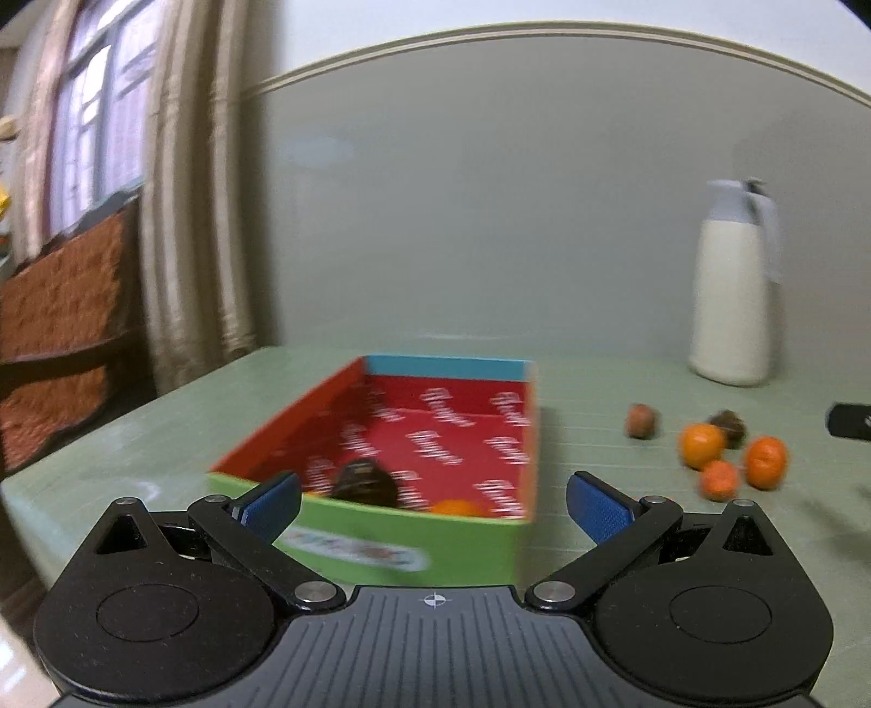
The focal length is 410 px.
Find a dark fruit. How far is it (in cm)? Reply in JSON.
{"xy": [361, 482], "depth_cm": 21.7}
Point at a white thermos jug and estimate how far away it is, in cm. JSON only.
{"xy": [736, 337], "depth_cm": 40.5}
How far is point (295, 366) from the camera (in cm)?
58.1
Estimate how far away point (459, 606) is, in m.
0.058
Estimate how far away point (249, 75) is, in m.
0.620
